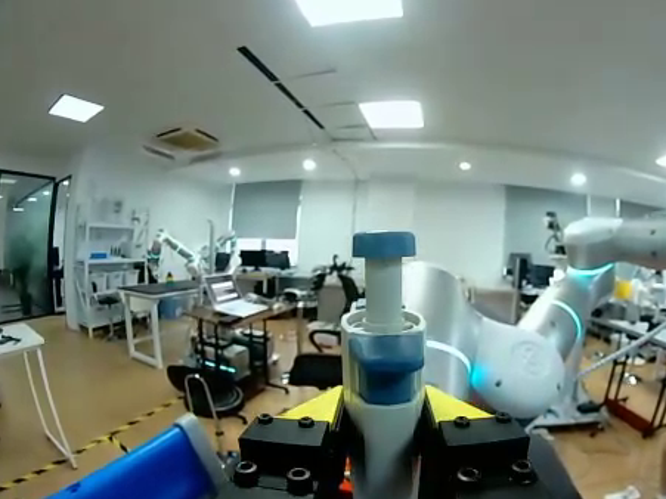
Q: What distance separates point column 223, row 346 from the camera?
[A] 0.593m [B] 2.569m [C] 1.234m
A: [B] 2.569m
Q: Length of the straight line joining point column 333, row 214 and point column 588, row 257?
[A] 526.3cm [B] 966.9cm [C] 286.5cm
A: [A] 526.3cm
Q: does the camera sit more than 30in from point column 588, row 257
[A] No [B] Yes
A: [A] No
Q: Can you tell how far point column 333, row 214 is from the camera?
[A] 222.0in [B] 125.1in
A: [A] 222.0in
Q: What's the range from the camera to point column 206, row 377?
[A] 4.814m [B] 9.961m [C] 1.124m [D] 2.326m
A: [C] 1.124m
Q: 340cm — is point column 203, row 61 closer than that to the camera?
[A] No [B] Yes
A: [B] Yes
